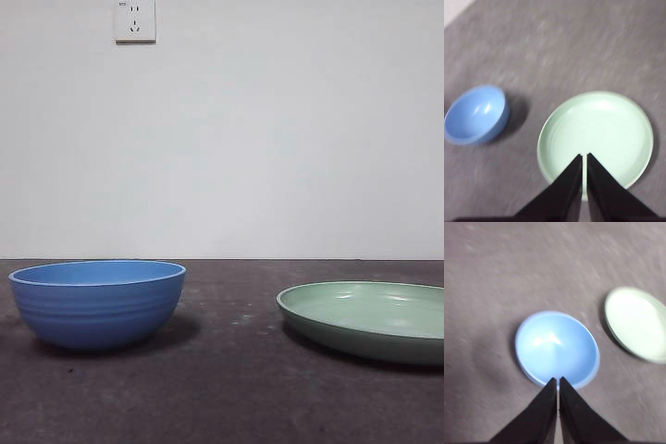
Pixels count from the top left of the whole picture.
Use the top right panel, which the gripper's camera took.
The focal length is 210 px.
Does the bowl located at 475,114 appear on the left or right relative to the tool tip?
left
Does the plate located at 596,136 lie left or right of the jaws?
right
Forward distance along the tool axis, fingertips to the bowl located at 475,114 (centimetres)? Spell it out.
thirty-four centimetres
Would the plate located at 596,136 remain out ahead of the end effector after it moves 49 centimetres forward? Answer yes or no.
no
